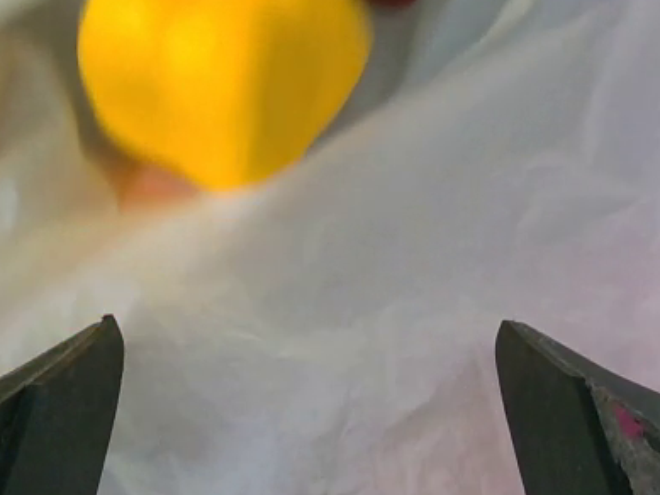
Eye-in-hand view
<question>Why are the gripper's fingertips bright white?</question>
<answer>They aren't white; the gripper's fingertips are dark grey or black.</answer>
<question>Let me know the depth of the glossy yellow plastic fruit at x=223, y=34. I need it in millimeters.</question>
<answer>The camera is 147mm from the glossy yellow plastic fruit at x=223, y=34.</answer>
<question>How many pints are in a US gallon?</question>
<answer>There are 8 US pints in a US gallon.</answer>
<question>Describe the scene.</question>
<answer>A bright yellow, rounded object sits near the top left, partly cut off by the edge of the picture. Below it is a wrinkled, whitish sheet with a pinkish tint on the right, and a small bit of dark red shows at the top edge. Two dark gripper fingers reach in from the lower corners.</answer>
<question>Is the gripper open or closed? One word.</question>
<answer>Open</answer>
